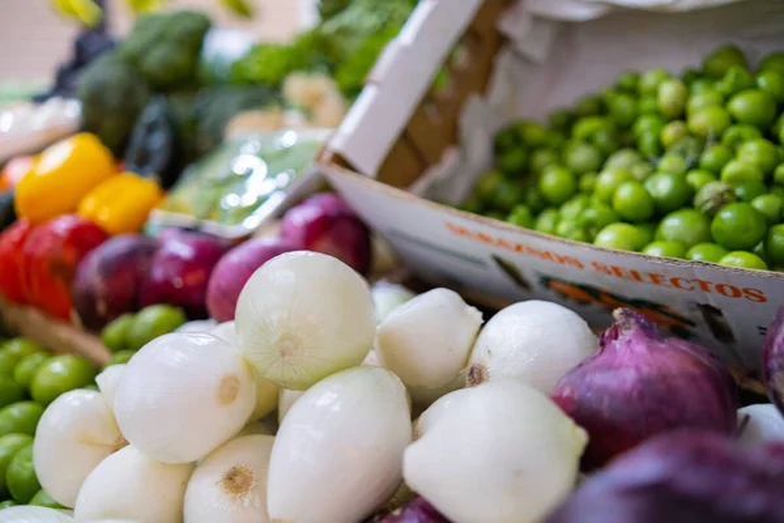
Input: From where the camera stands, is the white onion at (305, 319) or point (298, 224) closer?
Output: The white onion at (305, 319) is closer to the camera.
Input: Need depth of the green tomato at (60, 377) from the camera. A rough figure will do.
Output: Roughly 696 millimeters from the viewpoint.
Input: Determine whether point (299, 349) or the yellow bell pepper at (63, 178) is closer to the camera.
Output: Point (299, 349) is closer to the camera.
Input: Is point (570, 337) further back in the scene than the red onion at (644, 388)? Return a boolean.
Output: true
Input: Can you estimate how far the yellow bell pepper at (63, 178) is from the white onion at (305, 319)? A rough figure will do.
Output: About 589 millimeters, straight-line.
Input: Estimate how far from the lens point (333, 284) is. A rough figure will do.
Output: I'd estimate 502 millimeters.
